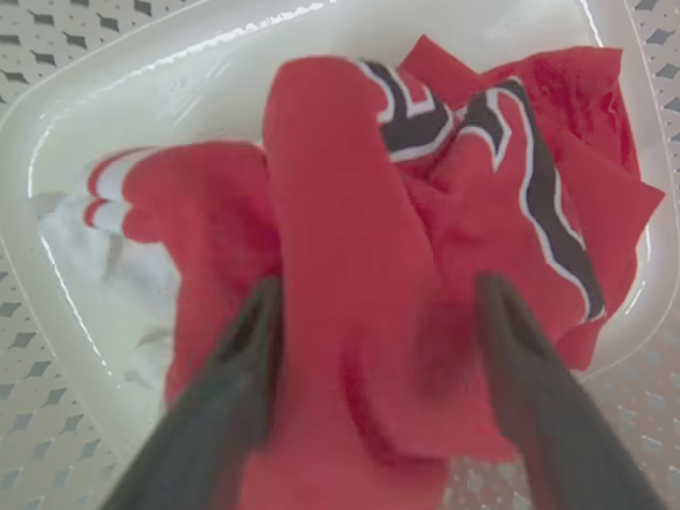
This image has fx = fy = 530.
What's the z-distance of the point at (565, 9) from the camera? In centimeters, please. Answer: Around 19.3 centimeters
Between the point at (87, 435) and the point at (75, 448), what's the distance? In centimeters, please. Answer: Around 0.8 centimeters
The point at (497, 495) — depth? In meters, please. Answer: Around 0.193 meters
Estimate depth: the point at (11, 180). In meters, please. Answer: Around 0.199 meters
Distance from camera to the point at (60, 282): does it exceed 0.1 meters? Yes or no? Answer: Yes
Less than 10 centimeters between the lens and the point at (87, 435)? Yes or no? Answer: No
